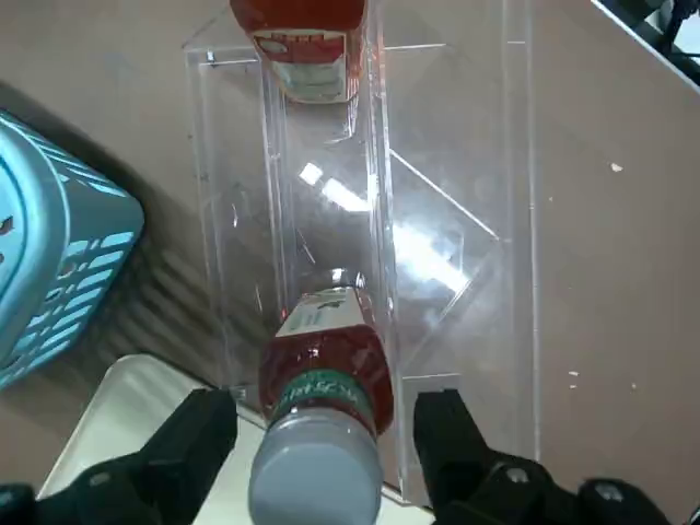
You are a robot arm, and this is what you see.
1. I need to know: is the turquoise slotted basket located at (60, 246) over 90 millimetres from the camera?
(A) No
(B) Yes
(B)
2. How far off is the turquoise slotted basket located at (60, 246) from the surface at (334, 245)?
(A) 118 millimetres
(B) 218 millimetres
(B)
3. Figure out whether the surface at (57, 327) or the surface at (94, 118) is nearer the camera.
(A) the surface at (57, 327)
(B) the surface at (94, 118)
(A)
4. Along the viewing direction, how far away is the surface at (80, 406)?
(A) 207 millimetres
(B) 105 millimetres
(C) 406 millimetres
(C)
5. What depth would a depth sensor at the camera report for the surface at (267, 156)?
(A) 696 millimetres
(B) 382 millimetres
(B)
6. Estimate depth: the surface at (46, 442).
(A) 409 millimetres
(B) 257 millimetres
(A)
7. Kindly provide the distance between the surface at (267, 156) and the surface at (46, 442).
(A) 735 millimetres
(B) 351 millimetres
(B)
